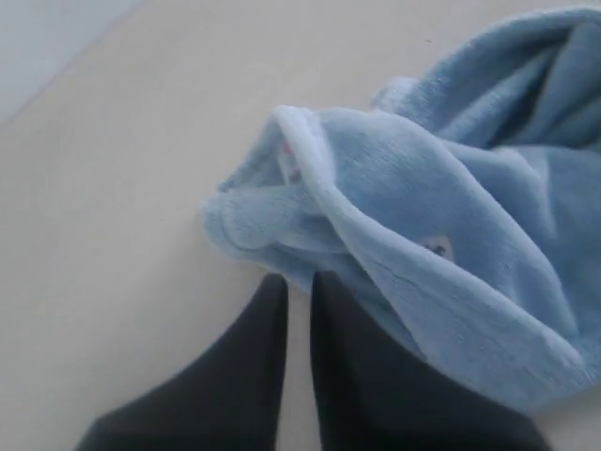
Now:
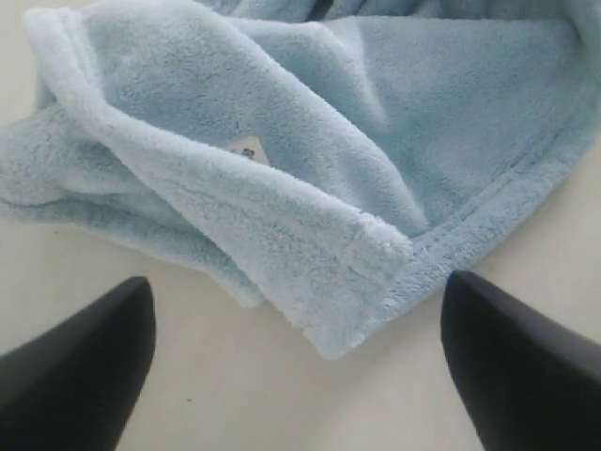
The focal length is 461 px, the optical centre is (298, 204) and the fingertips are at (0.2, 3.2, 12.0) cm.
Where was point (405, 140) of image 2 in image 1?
[568, 254]
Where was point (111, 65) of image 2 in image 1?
[343, 165]
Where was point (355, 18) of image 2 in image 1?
[544, 148]
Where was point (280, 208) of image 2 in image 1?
[475, 309]
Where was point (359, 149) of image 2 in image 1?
[533, 262]
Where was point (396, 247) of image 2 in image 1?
[571, 362]
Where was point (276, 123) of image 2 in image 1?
[468, 230]
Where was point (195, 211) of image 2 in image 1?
[395, 291]
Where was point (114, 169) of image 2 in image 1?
[321, 237]
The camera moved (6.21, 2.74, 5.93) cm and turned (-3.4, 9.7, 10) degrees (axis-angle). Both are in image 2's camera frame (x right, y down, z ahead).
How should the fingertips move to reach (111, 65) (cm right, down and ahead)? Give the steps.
Same point in image 1: (343, 165)
Lens distortion: small
Corrected for the turn = (343, 165) rotated by (3.4, -9.7, -10) degrees = (255, 137)
Parallax in x = 255 - 111 = 144 px
Pixels from centre = 255 - 298 = -43 px
Depth = (focal length · move right - pixels from centre · move ahead) / parallax = (461 · 6.21 - (-43) · 5.93) / 144 = (2862.81 - (-254.99)) / 144 = 3117.8 / 144 = 21.7 cm
Right of the camera = (x - centre x) · depth / focal length = (111 - 298) · 21.7 / 461 = -8.8 cm
Down from the camera = (y - centre y) · depth / focal length = (65 - 204) · 21.7 / 461 = -6.5 cm
From the fingertips = (right, down, depth) - fingertips = (-8.8, -6.5, 21.7) - (0.2, 3.2, 12.0) = (-9.0, -9.7, 9.7) cm
Between the fingers? no
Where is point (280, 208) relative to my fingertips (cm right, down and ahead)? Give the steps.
Same point in image 1: (475, 309)
Lens distortion: small
Corrected for the turn = (475, 309) rotated by (3.4, -9.7, -10) degrees = (401, 252)
Parallax in x = 401 - 280 = 121 px
Pixels from centre = 401 - 298 = 103 px
Depth = (focal length · move right - pixels from centre · move ahead) / parallax = (461 · 6.21 - 103 · 5.93) / 121 = (2862.81 - 610.79) / 121 = 2252.02 / 121 = 18.6 cm
Right of the camera = (x - centre x) · depth / focal length = (280 - 298) · 18.6 / 461 = -0.7 cm
Down from the camera = (y - centre y) · depth / focal length = (208 - 204) · 18.6 / 461 = 0.2 cm
From the fingertips = (right, down, depth) - fingertips = (-0.7, 0.2, 18.6) - (0.2, 3.2, 12.0) = (-0.9, -3.0, 6.6) cm
Between the fingers? no
